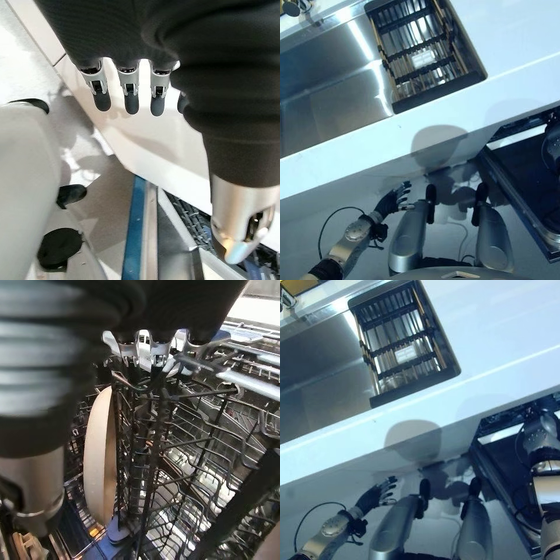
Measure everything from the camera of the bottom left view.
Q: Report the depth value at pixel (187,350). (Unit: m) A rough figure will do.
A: ~0.13 meters.
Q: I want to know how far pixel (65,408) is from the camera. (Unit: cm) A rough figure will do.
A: ~6 centimeters.
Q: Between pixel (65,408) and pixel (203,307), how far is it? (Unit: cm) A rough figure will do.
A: ~6 centimeters.
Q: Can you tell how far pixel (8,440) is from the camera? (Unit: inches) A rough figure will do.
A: ~2 inches.
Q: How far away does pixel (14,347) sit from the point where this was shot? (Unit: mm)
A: ~46 millimeters.
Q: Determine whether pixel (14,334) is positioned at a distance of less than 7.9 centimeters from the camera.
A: Yes.
